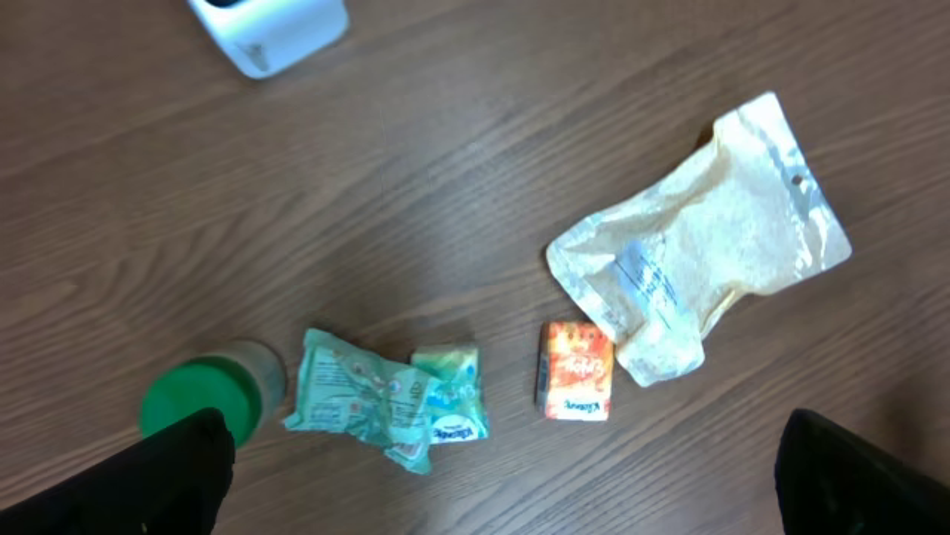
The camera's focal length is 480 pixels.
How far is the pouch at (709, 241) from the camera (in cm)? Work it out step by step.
Physical size ~ 22.0 cm
Edges: (597, 324), (809, 169)
Size in the image = sqrt((809 - 597)**2 + (324 - 169)**2) = 263 px
Distance = focal length * physical size / size in the image = 480 * 22.0 / 263 = 40.2 cm
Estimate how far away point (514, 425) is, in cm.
40.2
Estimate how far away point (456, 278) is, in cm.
39.4
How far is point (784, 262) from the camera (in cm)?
40.0
